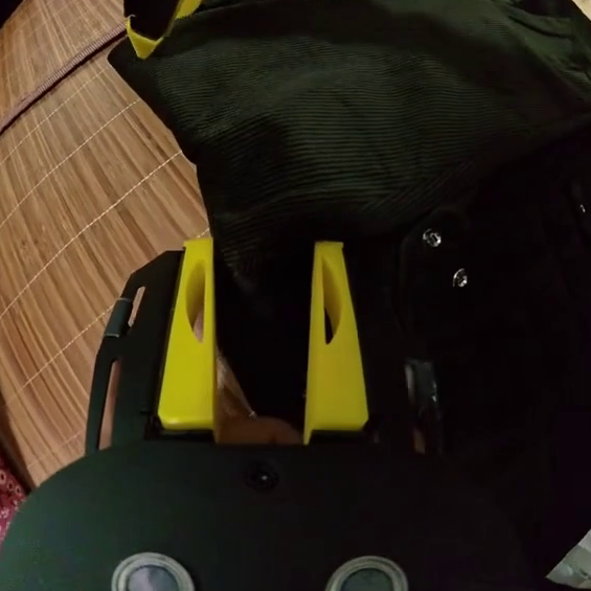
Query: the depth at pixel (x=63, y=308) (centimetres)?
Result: It's about 17.4 cm away.
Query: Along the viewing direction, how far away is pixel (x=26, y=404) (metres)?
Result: Looks like 0.169 m.
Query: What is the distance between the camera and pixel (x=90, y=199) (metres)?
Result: I'd say 0.179 m.
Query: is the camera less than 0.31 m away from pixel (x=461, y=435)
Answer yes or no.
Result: yes
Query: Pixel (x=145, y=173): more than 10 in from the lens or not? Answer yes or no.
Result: no
